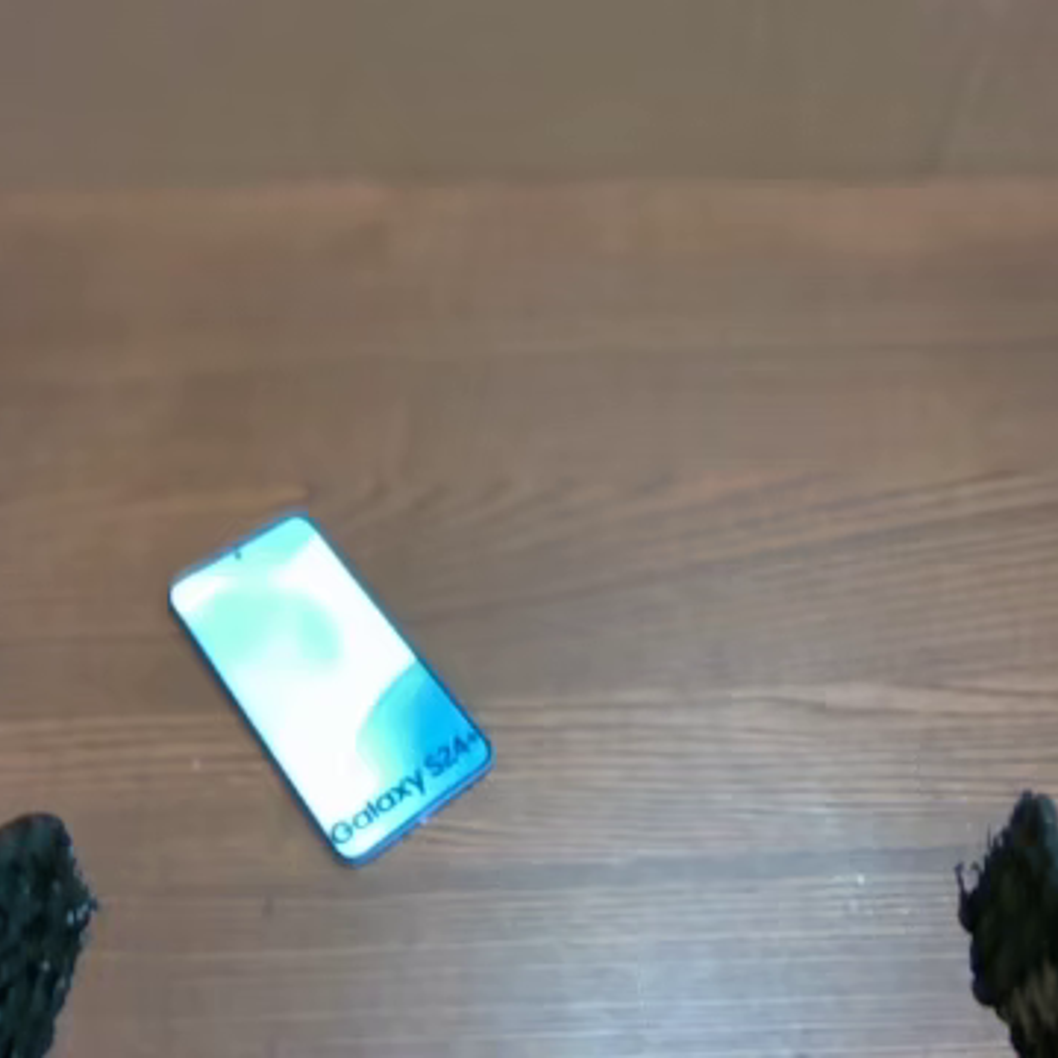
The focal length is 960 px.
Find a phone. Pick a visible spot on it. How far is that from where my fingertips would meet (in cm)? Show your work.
Where the fingertips would meet: pixel (536, 868), depth: about 9.5 cm
Phone: pixel (371, 736), depth: about 39.4 cm
Ahead = object depth - fingertip depth = 39.4 - 9.5 = 29.9 cm
Right of the fingertips: about -7.1 cm
Down from the fingertips: about 5.1 cm
Total distance = sqrt(ahead^2 + right^2 + down^2) = sqrt(29.9^2 + (-7.1)^2 + 5.1^2) = 31.2 cm
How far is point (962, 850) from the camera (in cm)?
38.3
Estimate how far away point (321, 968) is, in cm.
35.3
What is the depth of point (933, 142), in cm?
62.9
